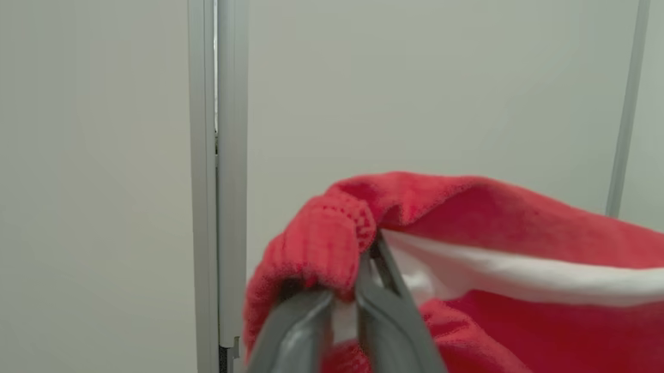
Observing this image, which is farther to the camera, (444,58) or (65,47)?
(444,58)

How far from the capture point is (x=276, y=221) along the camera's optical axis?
0.61m

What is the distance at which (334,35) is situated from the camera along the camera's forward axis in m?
0.61

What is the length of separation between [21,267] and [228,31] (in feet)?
1.16

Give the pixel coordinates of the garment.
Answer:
[574,355]

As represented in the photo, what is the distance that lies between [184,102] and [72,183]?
0.506 feet

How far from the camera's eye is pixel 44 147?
1.463 feet

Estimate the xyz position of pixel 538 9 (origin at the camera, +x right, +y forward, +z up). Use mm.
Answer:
(401, 804, 344)

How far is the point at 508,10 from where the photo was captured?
77.2 cm

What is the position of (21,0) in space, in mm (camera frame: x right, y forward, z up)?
(-298, 413, 179)

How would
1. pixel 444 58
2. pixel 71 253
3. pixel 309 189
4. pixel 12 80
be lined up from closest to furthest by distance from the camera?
1. pixel 12 80
2. pixel 71 253
3. pixel 309 189
4. pixel 444 58

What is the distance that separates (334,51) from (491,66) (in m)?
0.33

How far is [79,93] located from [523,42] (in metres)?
0.74

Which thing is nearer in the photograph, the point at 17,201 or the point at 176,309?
the point at 17,201

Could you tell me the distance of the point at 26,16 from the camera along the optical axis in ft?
1.37

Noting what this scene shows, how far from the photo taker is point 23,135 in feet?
1.42

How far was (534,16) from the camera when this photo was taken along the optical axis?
802mm

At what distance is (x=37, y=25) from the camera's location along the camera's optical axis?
42.4cm
